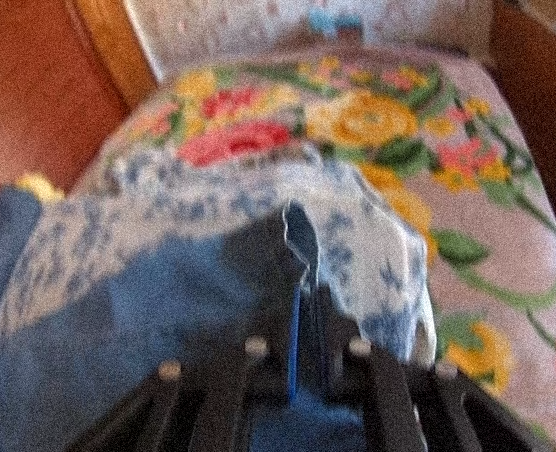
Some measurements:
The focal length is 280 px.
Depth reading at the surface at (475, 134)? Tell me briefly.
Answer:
62.2 centimeters or so.
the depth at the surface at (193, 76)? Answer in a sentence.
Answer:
Its depth is about 112.3 centimeters.
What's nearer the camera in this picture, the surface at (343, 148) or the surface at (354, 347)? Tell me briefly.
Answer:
The surface at (354, 347), I think.
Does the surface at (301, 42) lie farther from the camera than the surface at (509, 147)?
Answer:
Yep.
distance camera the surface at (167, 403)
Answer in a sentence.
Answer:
Its depth is about 6.3 centimeters.
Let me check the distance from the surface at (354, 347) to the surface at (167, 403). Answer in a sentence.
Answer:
It's about 5.8 centimeters.
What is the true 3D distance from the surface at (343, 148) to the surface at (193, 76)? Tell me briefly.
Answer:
About 84.5 centimeters, straight-line.
